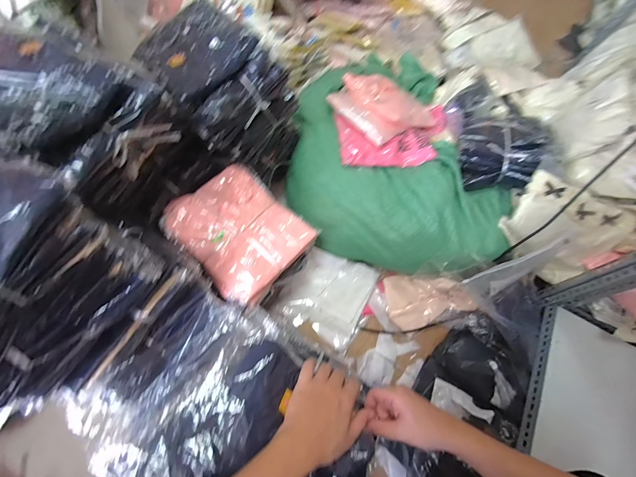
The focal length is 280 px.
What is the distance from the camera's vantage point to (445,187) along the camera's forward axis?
2.318ft

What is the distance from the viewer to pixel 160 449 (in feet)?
1.05

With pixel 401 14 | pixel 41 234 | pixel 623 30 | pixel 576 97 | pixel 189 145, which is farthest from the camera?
pixel 401 14

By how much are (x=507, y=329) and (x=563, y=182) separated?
1.233ft

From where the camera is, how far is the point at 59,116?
405mm

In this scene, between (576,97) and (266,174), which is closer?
(266,174)

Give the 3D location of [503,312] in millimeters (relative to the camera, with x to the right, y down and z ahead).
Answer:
(449, 179, 680)

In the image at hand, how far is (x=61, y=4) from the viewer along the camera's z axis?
2.210 feet

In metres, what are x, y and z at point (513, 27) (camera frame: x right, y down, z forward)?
(0.792, -0.854, 1.139)

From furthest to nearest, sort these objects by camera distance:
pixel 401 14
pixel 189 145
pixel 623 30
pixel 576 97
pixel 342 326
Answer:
1. pixel 401 14
2. pixel 623 30
3. pixel 576 97
4. pixel 342 326
5. pixel 189 145

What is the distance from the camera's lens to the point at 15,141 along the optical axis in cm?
37.0

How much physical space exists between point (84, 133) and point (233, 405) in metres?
0.46

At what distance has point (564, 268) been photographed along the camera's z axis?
0.74 meters

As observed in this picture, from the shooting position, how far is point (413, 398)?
1.308 ft

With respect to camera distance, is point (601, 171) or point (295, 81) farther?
point (295, 81)

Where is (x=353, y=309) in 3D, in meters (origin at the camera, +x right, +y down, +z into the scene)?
(0.099, 0.194, 0.774)

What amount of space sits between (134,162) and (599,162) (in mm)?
1043

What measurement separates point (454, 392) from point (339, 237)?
1.487ft

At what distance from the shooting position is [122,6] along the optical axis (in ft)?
3.58

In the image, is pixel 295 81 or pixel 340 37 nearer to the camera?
pixel 295 81

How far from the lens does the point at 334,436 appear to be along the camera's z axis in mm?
338

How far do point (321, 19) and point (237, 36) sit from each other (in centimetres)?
82.6

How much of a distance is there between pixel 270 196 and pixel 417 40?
100.5 cm
